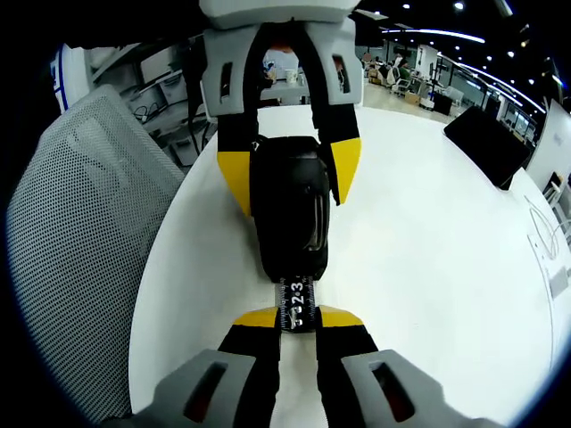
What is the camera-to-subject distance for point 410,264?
0.14 metres

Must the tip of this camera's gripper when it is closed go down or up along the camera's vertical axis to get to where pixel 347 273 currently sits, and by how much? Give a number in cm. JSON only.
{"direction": "up", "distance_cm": 1.9}

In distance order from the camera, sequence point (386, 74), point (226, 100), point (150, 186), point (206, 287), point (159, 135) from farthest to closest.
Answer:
point (386, 74)
point (159, 135)
point (150, 186)
point (206, 287)
point (226, 100)

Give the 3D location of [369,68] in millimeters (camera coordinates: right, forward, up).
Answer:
(2062, 3569, 4053)

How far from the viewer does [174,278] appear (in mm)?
140

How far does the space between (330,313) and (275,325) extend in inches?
1.13

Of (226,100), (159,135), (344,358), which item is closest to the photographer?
(344,358)

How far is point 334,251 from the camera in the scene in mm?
154

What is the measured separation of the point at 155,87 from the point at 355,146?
1.48 meters

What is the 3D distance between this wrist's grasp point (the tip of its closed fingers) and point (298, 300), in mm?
9

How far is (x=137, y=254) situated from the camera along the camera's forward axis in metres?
0.16

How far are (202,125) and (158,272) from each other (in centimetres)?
133.7

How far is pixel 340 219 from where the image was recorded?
17.5 cm

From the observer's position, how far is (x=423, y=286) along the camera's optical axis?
0.12m

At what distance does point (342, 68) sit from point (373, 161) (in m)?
0.18

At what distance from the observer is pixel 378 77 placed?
353.2 centimetres

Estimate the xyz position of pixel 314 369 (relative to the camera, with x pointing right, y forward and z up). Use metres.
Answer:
(0.014, 0.095, -0.099)

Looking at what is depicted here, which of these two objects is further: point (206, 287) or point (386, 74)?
point (386, 74)

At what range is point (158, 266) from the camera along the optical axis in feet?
0.48

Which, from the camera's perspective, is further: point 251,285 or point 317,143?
point 251,285

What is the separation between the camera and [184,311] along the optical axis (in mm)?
121

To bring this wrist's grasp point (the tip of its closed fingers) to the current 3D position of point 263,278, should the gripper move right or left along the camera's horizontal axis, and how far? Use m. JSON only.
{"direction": "left", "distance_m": 0.027}

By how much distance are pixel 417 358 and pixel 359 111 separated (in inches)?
18.47

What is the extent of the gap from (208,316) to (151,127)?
1232 millimetres

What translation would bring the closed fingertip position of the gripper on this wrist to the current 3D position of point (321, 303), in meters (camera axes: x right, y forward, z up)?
(0.017, 0.001, 0.001)

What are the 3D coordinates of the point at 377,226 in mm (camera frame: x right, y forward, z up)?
(80, 167, -8)

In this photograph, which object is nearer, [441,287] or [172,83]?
[441,287]
